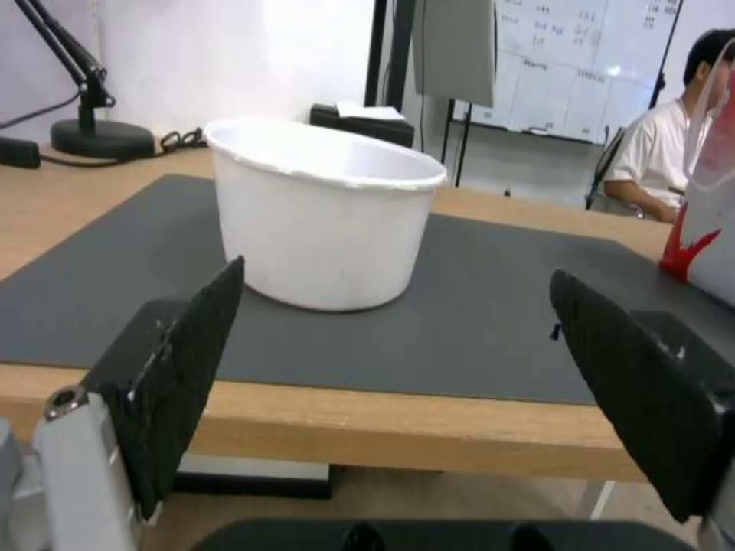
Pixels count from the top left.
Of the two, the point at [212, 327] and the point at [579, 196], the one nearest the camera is the point at [212, 327].
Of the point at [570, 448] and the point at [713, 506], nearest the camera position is the point at [713, 506].
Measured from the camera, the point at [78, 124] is 0.629 meters away.
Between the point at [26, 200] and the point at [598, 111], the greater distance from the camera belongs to the point at [598, 111].
